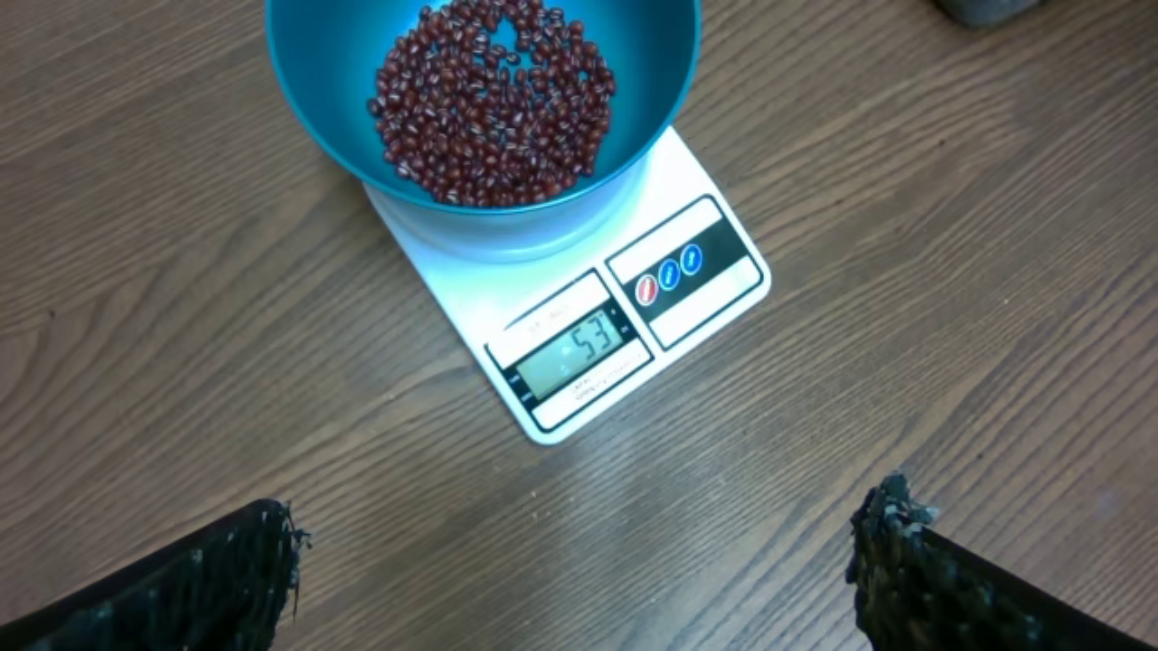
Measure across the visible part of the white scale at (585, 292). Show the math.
Physical size: about 15.0 cm
Edges: (453, 321), (696, 160)
Size in pixels = sqrt((696 - 453)^2 + (321 - 160)^2) = 291 px
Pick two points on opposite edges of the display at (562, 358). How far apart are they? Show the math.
Physical size: about 5.1 cm
Edges: (527, 382), (613, 325)
Size in pixels = sqrt((613 - 527)^2 + (382 - 325)^2) = 103 px
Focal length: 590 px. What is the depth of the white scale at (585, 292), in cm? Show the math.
Depth = focal length * physical size / size in pixels = 590 * 15.0 / 291 = 30.4 cm
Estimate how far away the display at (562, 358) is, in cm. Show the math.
Depth = focal length * physical size / size in pixels = 590 * 5.1 / 103 = 29.2 cm
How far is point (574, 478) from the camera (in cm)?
30.0
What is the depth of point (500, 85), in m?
0.282
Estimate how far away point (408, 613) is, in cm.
28.5
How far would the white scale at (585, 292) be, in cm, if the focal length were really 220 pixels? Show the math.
Depth = focal length * physical size / size in pixels = 220 * 15.0 / 291 = 11.3 cm
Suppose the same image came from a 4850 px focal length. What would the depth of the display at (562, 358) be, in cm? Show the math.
Depth = focal length * physical size / size in pixels = 4850 * 5.1 / 103 = 240.1 cm
